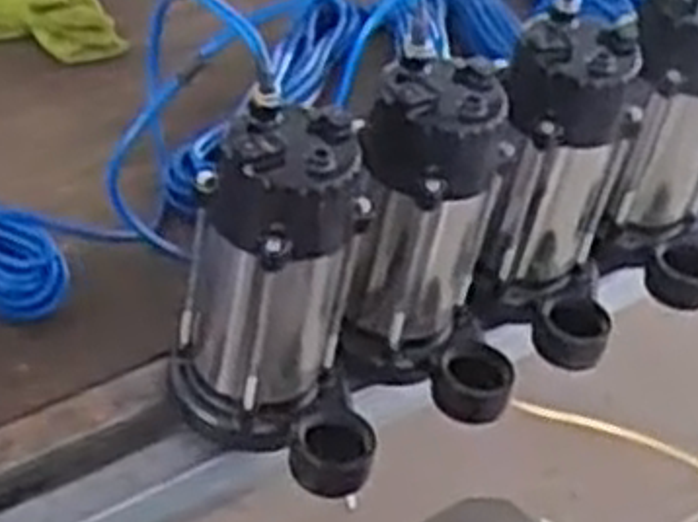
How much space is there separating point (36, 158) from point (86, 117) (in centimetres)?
6.9

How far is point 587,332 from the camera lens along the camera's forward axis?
112.9cm

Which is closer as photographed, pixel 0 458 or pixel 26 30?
pixel 0 458

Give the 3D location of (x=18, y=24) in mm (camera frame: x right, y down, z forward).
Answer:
(-346, -248, 1413)

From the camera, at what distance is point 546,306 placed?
3.711 ft

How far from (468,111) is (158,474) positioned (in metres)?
0.327

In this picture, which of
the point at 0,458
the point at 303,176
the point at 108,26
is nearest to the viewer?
the point at 303,176

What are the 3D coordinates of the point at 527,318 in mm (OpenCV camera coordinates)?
(143, 46, 1138)

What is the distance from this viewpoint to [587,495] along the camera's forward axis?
204.9 centimetres

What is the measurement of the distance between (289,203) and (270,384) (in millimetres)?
191

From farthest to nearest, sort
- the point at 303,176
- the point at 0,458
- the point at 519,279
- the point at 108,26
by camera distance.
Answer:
1. the point at 108,26
2. the point at 519,279
3. the point at 0,458
4. the point at 303,176

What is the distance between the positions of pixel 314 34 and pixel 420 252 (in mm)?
414

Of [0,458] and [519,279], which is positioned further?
[519,279]

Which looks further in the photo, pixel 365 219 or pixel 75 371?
pixel 75 371

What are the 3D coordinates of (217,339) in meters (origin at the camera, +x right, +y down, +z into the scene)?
(-0.091, 0.055, 0.960)

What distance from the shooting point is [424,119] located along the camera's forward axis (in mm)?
936

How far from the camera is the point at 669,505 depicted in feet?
6.589

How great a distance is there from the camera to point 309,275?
902 mm

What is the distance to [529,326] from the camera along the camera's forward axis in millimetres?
1161

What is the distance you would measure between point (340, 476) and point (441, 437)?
1.125 metres

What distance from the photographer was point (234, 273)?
0.905 meters

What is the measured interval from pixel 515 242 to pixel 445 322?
0.286 ft

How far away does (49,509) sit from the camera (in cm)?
91.9
